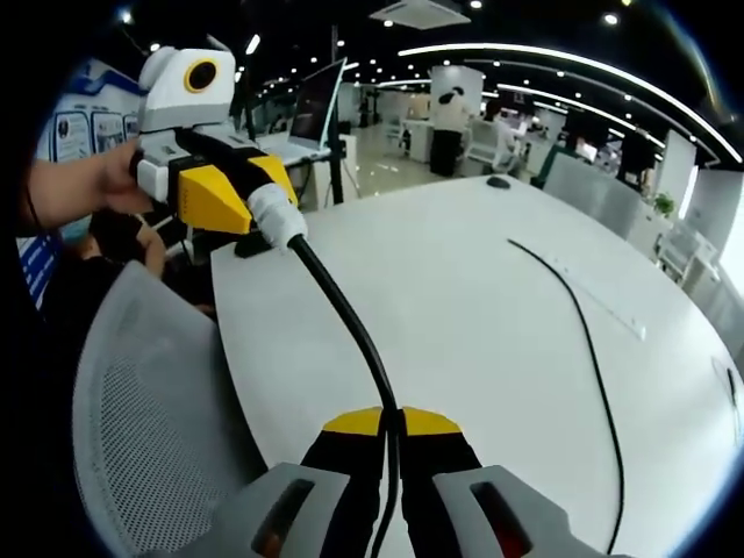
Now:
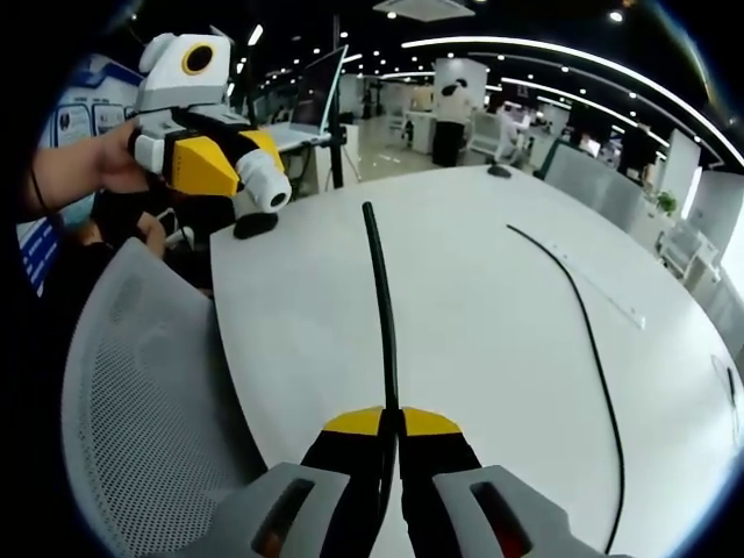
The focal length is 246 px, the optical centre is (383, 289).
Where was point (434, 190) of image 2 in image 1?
[434, 204]
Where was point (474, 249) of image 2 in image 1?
[476, 266]
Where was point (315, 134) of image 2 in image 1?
[315, 149]
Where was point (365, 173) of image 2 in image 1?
[363, 183]
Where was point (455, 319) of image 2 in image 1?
[459, 341]
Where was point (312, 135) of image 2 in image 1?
[311, 150]
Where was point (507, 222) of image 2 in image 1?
[507, 236]
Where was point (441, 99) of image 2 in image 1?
[438, 107]
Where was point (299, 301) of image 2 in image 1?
[303, 325]
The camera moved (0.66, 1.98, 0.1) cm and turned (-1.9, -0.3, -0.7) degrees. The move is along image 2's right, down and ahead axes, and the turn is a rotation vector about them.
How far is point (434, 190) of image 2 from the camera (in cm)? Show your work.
Match in image 1: (434, 204)
Lens distortion: too large to triangulate
Depth by eye: about 61.1 cm
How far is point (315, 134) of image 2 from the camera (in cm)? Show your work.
Match in image 1: (315, 149)
Lens distortion: too large to triangulate
Depth by eye: about 49.0 cm
